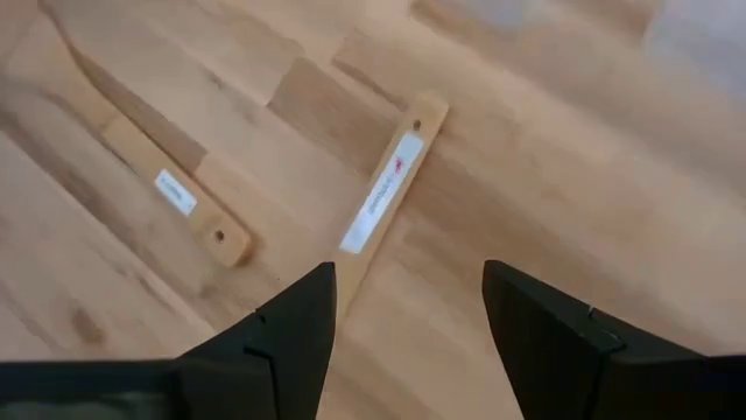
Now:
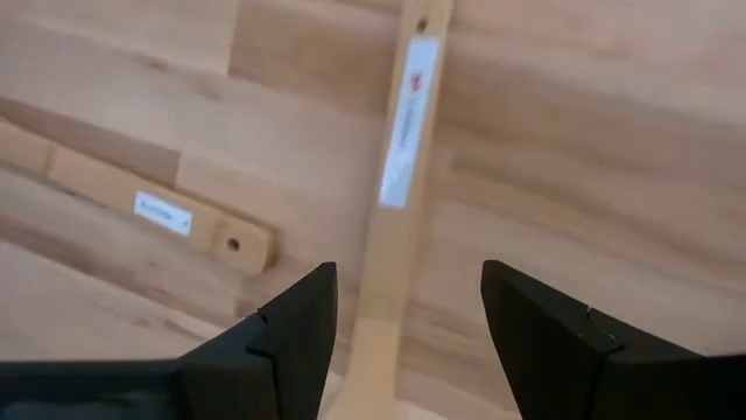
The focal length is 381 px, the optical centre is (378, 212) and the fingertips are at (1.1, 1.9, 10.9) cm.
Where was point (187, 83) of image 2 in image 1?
[233, 101]
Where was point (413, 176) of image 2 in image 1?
[373, 234]
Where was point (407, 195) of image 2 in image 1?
[363, 246]
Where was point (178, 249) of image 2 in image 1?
[176, 224]
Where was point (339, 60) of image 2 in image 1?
[350, 126]
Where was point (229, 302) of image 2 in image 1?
[197, 281]
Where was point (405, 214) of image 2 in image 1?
[356, 259]
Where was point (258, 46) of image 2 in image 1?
[296, 95]
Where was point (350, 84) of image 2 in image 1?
[352, 147]
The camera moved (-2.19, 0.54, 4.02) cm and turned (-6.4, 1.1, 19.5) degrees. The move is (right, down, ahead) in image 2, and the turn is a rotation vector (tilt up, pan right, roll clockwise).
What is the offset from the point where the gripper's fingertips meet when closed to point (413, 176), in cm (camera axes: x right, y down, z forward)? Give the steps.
Same point in image 1: (373, 234)
Lens distortion: small
Corrected for the turn = (373, 234) rotated by (6.4, -1.1, -19.5) degrees = (366, 194)
Disparity in x = 366 - 413 = -47 px
Pixels from centre = 366 - 378 = -12 px
Depth = (focal length · move right - pixels from centre · move ahead) / disparity = (381 · (-2.19) - (-12) · 4.02) / (-47) = (-834.39 - (-48.24)) / (-47) = -786.15 / (-47) = 16.7 cm
Right of the camera = (x - centre x) · depth / focal length = (413 - 378) · 16.7 / 381 = 1.5 cm
Down from the camera = (y - centre y) · depth / focal length = (176 - 212) · 16.7 / 381 = -1.6 cm
Offset = (right, down, depth) - fingertips = (1.5, -1.6, 16.7) - (1.1, 1.9, 10.9) = (0.4, -3.5, 5.8) cm
Between the fingers? no
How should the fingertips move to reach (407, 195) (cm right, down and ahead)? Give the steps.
Same point in image 1: (363, 246)
Lens distortion: small
Corrected for the turn = (363, 246) rotated by (6.4, -1.1, -19.5) degrees = (361, 208)
Disparity in x = 361 - 407 = -46 px
Pixels from centre = 361 - 378 = -17 px
Depth = (focal length · move right - pixels from centre · move ahead) / disparity = (381 · (-2.19) - (-17) · 4.02) / (-46) = (-834.39 - (-68.34)) / (-46) = -766.05 / (-46) = 16.7 cm
Right of the camera = (x - centre x) · depth / focal length = (407 - 378) · 16.7 / 381 = 1.3 cm
Down from the camera = (y - centre y) · depth / focal length = (195 - 212) · 16.7 / 381 = -0.7 cm
Offset = (right, down, depth) - fingertips = (1.3, -0.7, 16.7) - (1.1, 1.9, 10.9) = (0.2, -2.6, 5.8) cm
Between the fingers? no
